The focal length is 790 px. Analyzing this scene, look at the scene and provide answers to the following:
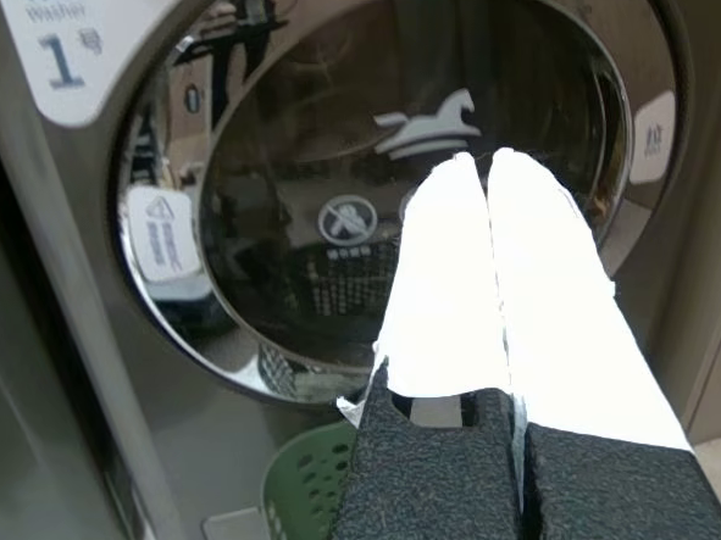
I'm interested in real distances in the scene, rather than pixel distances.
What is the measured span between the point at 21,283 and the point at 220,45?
0.314 m

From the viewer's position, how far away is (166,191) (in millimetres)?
643

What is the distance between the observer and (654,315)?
0.966 metres

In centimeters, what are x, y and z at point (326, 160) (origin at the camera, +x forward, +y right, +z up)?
(67.4, -2.8, 9.4)

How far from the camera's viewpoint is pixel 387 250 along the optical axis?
2.464 ft

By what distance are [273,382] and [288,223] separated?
0.633ft

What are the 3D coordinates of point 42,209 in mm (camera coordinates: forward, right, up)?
(650, -253, 50)

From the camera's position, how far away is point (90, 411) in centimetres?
90.8

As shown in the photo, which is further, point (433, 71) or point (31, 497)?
point (31, 497)

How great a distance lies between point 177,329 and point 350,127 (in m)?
0.250

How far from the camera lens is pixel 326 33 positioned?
0.590 meters

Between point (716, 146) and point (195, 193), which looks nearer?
point (195, 193)

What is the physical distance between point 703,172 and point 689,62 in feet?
0.540

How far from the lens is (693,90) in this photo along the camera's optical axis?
0.726m

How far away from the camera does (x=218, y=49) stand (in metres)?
0.574

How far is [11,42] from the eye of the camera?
538 millimetres

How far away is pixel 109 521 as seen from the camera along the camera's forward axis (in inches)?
39.06

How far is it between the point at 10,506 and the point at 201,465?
0.655 ft

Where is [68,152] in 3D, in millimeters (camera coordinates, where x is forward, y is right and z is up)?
(604, -217, 89)

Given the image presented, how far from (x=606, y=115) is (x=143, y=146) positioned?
0.416 m

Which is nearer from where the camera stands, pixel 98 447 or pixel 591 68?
pixel 591 68
